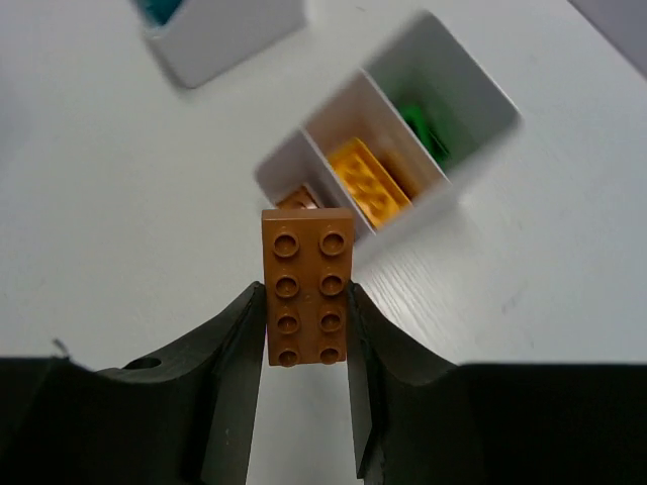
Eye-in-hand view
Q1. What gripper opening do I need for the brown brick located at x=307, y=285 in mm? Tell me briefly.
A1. Just about 29 millimetres.

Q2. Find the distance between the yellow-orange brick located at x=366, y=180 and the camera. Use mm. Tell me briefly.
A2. 291 millimetres, roughly.

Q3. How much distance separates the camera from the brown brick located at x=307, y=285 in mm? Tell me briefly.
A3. It's about 144 millimetres away.

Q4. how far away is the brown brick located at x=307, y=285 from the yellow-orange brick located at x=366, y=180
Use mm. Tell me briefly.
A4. 165 millimetres or so.

